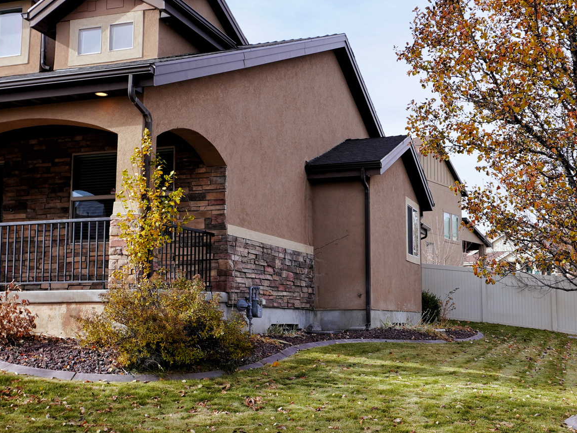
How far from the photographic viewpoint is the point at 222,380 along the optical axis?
8737mm

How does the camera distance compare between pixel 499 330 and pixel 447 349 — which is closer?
pixel 447 349

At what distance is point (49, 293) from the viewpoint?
10.7 m

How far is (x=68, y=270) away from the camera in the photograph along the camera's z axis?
13557 mm

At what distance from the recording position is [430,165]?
34717mm

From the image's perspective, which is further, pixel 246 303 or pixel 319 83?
pixel 319 83

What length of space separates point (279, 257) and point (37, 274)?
4834 millimetres

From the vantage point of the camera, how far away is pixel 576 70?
288 inches

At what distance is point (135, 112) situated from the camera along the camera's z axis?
1063 centimetres

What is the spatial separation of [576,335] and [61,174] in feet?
54.9

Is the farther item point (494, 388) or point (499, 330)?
point (499, 330)

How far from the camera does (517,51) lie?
7147 mm

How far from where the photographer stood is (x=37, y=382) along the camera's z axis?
8.22 metres

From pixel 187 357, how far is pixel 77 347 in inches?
77.7

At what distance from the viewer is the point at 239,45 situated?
1683 cm

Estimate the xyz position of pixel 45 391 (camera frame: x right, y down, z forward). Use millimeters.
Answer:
(-2796, 2045, 7896)

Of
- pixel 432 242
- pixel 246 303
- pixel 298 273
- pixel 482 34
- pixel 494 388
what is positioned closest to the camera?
pixel 482 34

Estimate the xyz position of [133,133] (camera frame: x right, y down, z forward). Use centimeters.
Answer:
(-239, -129, 1062)

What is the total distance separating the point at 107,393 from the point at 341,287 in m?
7.89

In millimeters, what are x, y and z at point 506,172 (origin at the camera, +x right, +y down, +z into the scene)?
(2581, -529, 7536)

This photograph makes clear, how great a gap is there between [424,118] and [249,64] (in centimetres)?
558

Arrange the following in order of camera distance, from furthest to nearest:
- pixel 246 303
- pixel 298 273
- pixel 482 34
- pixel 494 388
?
pixel 298 273, pixel 246 303, pixel 494 388, pixel 482 34

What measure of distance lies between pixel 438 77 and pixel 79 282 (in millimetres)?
7049
